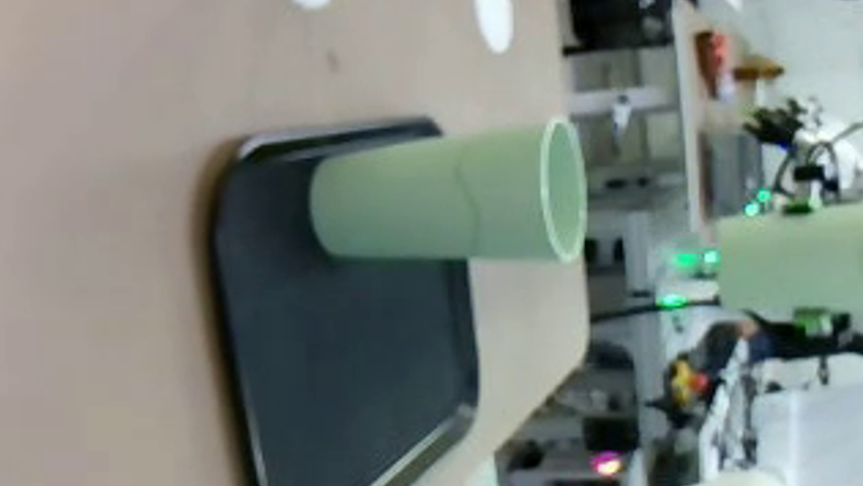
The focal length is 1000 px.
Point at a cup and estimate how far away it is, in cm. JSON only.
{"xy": [498, 192], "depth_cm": 56.9}
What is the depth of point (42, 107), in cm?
40.4
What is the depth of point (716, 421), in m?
2.664
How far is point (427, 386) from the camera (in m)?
0.781
